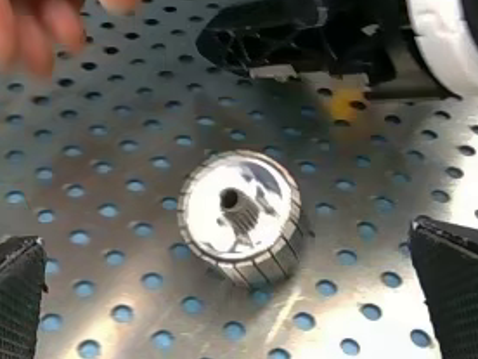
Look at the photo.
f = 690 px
teleop here, will the roller fit between the pads at 2 cm open?
(a) No
(b) Yes
a
